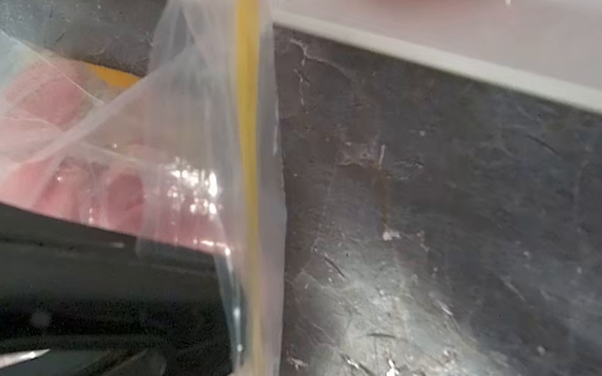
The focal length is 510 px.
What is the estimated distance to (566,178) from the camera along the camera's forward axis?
118mm

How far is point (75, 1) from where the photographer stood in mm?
211

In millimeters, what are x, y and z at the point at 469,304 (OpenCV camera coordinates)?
(39, 25, 130)

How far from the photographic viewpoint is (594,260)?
11.6 cm

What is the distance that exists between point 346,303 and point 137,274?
0.243 feet

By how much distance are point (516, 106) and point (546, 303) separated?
0.041 meters

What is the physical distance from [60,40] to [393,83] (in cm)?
16.1

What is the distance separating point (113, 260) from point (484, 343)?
0.089 meters

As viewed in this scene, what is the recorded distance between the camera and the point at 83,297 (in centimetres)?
8.1

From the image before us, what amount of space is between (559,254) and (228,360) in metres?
0.074

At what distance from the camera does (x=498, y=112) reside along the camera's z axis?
12.5cm

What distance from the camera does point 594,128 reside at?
115 millimetres

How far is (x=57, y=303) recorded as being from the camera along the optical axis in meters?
0.079

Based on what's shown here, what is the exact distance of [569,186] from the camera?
118mm

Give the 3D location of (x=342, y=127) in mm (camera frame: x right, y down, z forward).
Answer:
(11, -16, 145)

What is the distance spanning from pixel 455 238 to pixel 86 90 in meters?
0.146

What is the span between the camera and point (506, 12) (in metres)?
0.115

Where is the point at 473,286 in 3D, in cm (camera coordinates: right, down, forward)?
(4.0, 2.1, 12.9)
